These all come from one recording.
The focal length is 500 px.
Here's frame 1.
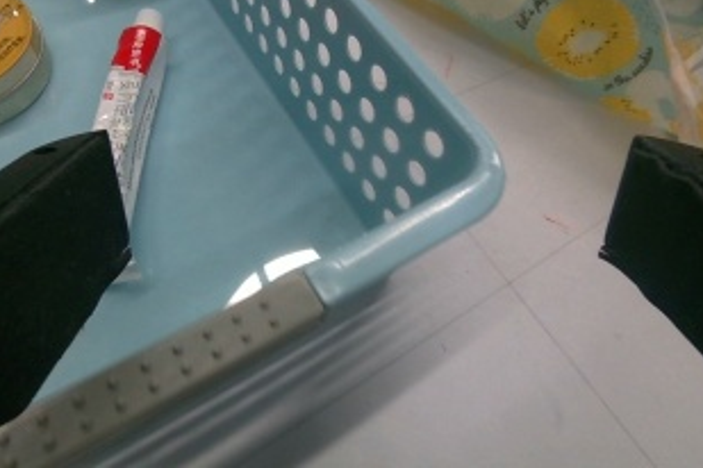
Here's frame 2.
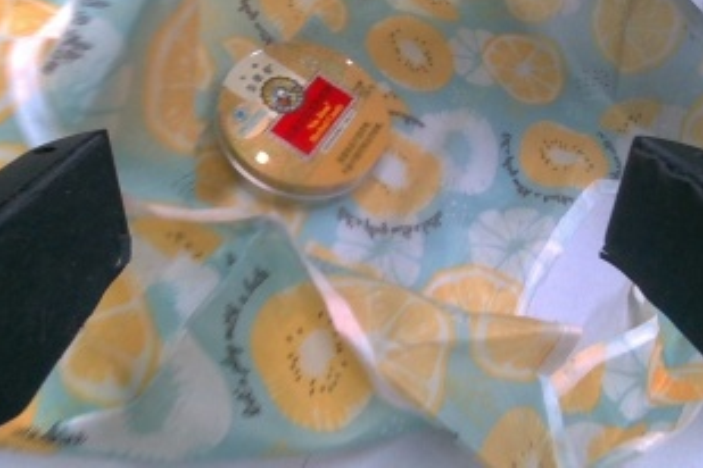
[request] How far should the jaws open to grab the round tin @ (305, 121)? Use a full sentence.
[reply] The span of the round tin @ (305, 121) from edge to edge is 69 millimetres.
